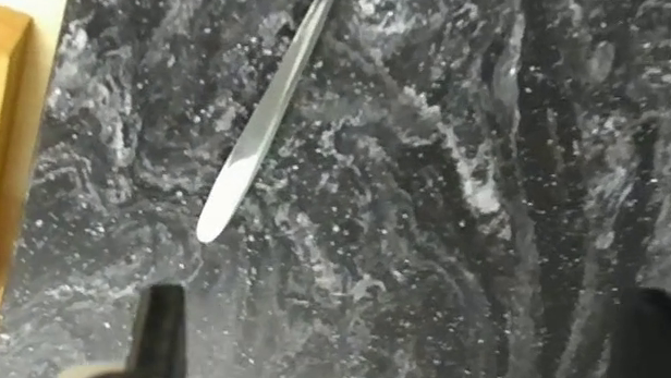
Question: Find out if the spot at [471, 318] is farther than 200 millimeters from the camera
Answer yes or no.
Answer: Yes.

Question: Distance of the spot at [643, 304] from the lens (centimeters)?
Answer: The camera is 15.6 centimeters from the spot at [643, 304].

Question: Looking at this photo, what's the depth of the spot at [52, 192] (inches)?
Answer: Roughly 11.8 inches.

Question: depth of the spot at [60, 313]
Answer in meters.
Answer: Estimated at 0.327 meters.

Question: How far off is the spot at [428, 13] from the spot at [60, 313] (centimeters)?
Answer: That's roughly 19.1 centimeters.

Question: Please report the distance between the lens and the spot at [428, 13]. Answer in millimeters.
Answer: It's roughly 291 millimeters from the lens.

